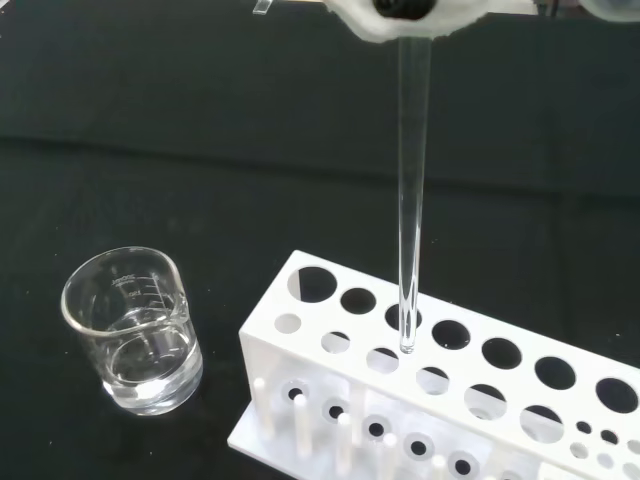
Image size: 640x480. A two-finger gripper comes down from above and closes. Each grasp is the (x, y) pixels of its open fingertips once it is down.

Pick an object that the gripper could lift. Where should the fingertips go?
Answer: [[58, 347], [200, 289]]

